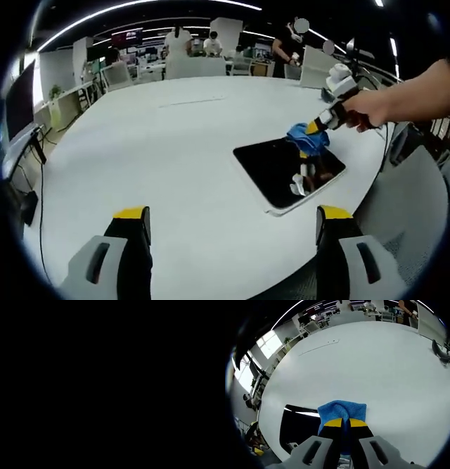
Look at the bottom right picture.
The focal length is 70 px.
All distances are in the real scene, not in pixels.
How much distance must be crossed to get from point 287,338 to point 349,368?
4.823 metres

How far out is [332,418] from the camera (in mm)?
116

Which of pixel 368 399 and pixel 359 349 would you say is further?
pixel 359 349

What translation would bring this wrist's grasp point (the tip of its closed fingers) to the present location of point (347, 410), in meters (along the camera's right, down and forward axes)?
(-0.002, -0.017, -0.018)

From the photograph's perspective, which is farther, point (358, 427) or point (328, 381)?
point (328, 381)

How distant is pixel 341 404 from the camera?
11.2cm

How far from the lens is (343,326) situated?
0.547 metres

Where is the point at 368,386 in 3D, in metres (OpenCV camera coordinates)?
(0.061, 0.001, 0.159)

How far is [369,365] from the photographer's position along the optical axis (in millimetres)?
191

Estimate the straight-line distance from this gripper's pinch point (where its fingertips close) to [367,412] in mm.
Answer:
39

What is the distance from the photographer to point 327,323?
1.951m

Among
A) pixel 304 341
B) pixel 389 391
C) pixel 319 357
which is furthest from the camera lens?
pixel 304 341

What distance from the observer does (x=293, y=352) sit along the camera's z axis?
55.8 cm

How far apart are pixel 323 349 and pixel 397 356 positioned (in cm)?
33.1

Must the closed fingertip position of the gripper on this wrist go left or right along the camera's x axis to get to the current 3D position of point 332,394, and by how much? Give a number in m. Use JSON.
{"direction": "left", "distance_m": 0.033}

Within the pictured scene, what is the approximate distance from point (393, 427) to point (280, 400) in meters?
0.380

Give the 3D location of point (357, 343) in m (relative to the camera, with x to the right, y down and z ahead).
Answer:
(0.070, -0.188, 0.283)

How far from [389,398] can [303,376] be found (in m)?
0.282

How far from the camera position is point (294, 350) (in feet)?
1.860

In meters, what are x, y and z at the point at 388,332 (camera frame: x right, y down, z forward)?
(0.301, -0.344, 0.308)

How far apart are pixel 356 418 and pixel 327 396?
9.3cm

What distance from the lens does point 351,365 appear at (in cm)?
21.0

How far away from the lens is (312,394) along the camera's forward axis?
191 mm

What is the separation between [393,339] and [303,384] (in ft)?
1.469

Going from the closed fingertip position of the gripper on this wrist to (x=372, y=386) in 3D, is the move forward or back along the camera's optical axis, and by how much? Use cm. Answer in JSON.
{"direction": "forward", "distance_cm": 2.9}

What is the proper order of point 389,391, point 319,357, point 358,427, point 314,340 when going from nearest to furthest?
point 358,427
point 389,391
point 319,357
point 314,340

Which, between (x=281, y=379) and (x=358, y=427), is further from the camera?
(x=281, y=379)
